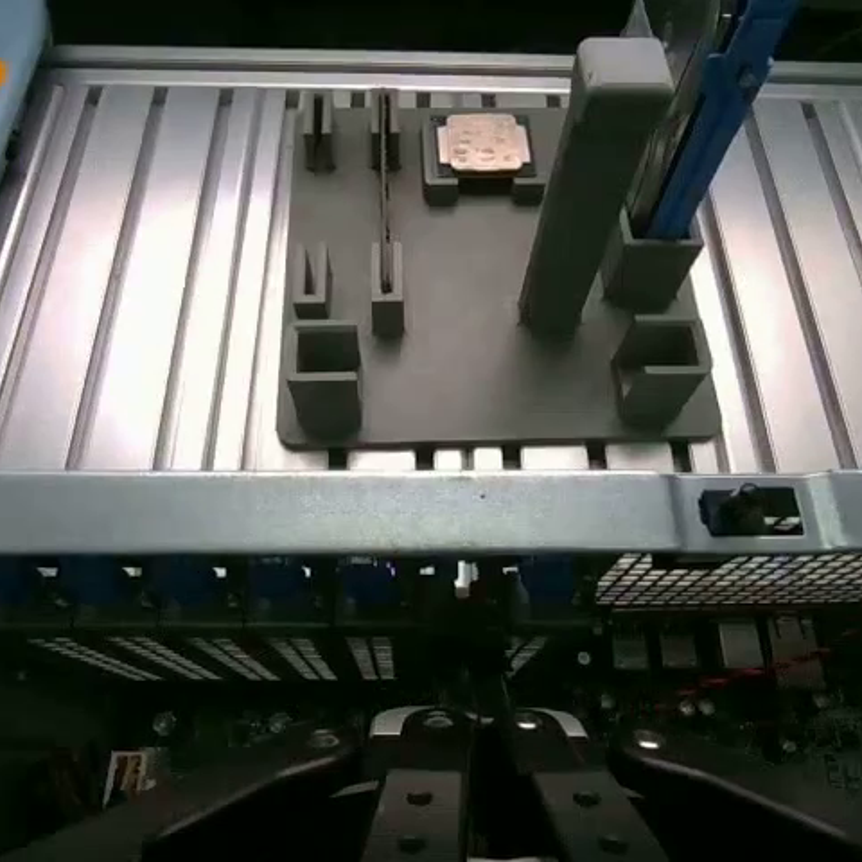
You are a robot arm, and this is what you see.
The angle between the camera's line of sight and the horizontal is 63°.
